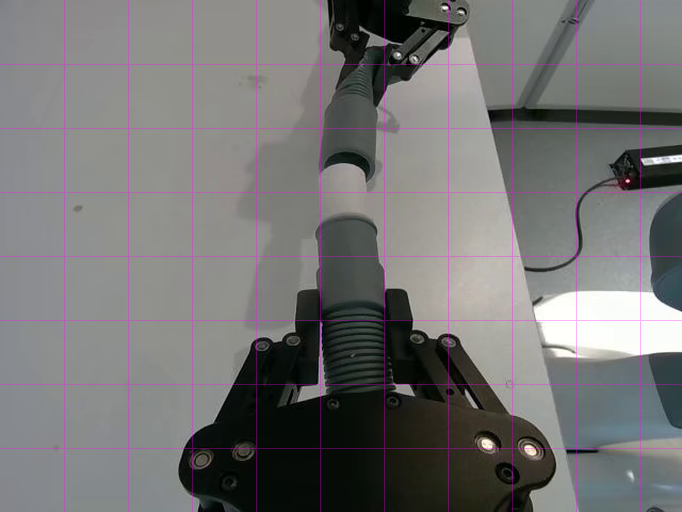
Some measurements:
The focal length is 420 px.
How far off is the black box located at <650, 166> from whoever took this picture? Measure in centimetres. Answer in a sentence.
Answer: The z-distance from the camera to the black box located at <650, 166> is 125.6 cm.
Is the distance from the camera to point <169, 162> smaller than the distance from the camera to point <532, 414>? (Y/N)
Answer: N.
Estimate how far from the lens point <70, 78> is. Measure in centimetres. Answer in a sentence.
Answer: Point <70, 78> has a depth from the camera of 37.2 cm.
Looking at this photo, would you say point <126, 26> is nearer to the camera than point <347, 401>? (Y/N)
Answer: N.
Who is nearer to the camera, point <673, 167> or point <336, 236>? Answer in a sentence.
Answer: Between point <336, 236> and point <673, 167>, the nearer to the camera turns out to be point <336, 236>.
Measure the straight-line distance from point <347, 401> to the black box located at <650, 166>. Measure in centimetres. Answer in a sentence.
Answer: Measured in 3D, the distance from point <347, 401> to the black box located at <650, 166> is 151.1 cm.
